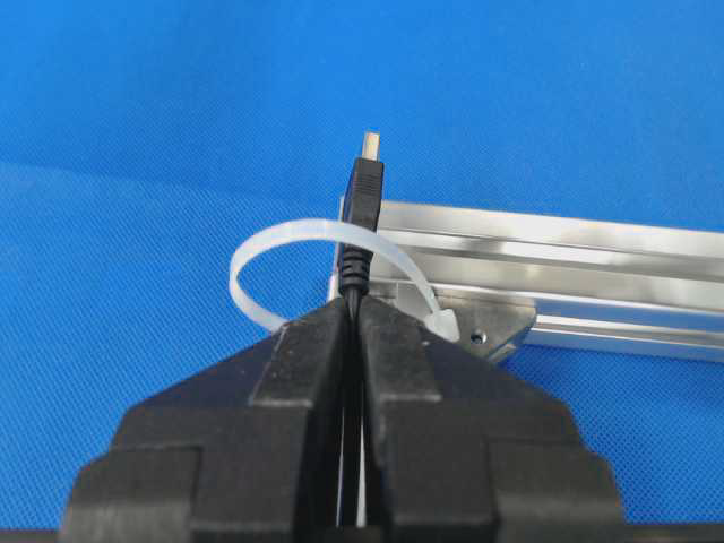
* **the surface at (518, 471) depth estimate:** 7.9 centimetres
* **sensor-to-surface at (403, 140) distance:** 27.1 centimetres
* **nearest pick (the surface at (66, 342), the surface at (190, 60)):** The surface at (66, 342)
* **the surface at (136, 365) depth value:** 21.6 centimetres
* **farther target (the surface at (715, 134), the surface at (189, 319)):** The surface at (715, 134)
